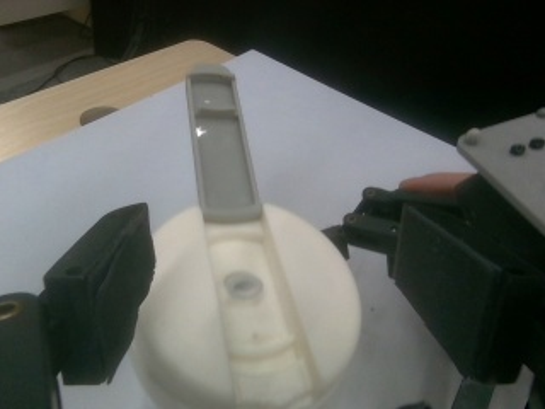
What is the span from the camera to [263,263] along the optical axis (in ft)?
0.450

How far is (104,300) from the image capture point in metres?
0.068

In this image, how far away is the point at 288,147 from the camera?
1.292ft

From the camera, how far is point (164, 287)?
0.118 m

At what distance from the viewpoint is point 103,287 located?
0.067 metres

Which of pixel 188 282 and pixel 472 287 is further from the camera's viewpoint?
pixel 188 282

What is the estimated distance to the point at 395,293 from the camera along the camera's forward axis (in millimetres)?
293

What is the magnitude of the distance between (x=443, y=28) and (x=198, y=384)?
648 millimetres

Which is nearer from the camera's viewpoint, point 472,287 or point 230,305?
point 472,287

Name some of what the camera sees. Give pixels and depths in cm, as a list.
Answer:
- lid [252,314]: 12.1 cm

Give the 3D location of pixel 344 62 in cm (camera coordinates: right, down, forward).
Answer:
(13.1, -26.2, 69.5)

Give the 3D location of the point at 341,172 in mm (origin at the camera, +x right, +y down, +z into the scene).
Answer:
(69, -32, 385)

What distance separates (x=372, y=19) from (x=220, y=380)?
2.187ft

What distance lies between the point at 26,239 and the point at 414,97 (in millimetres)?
628

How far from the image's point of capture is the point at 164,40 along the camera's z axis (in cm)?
133.7

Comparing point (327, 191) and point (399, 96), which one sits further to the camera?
point (399, 96)

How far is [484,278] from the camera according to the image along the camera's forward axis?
7.2 cm

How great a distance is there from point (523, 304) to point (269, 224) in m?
0.093
